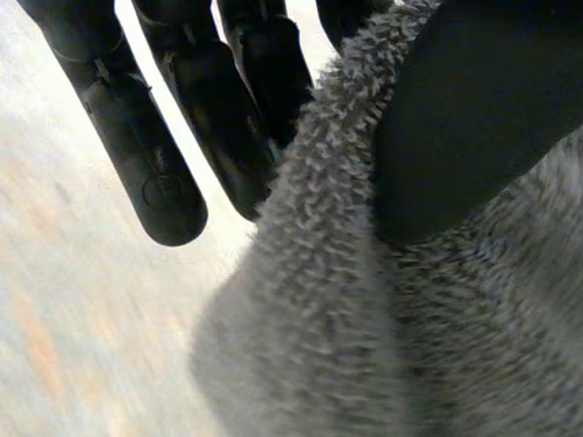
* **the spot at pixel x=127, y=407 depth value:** 50.0 cm
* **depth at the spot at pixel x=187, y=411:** 49.4 cm
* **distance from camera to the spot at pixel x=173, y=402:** 49.9 cm
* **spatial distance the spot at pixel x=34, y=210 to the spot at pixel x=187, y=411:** 28.2 cm
